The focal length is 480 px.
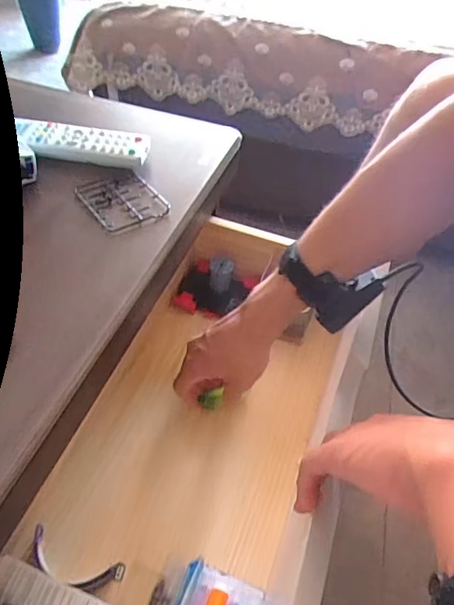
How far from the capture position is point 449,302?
102.3 cm

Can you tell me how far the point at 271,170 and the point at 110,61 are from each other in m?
0.389

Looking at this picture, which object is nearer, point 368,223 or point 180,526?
point 368,223

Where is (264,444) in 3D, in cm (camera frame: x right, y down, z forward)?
(4.8, 17.9, 60.0)

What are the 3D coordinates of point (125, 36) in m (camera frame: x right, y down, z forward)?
(-0.194, -0.508, 0.912)

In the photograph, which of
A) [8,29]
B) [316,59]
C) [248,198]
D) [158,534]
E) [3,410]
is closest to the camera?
[3,410]

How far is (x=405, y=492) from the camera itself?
23.6cm

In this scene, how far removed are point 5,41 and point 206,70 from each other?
1.381 metres

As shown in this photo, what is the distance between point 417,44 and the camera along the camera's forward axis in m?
1.666

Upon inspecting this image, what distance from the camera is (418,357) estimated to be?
924mm

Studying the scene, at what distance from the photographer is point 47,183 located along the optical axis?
498mm

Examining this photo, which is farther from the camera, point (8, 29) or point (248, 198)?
point (8, 29)

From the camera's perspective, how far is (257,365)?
0.485 metres

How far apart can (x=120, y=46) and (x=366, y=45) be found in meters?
0.462

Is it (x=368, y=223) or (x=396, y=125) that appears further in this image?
(x=396, y=125)

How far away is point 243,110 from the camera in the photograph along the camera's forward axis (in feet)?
3.105

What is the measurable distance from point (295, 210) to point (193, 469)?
0.708 m

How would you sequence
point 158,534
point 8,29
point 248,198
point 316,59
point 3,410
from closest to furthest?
1. point 3,410
2. point 158,534
3. point 316,59
4. point 248,198
5. point 8,29

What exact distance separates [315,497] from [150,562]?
257 millimetres

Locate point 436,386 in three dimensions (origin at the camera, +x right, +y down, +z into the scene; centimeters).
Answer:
(38.4, 15.3, 87.4)

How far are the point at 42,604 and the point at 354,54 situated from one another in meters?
0.925

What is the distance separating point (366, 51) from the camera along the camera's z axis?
861 millimetres

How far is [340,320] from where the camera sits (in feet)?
1.547
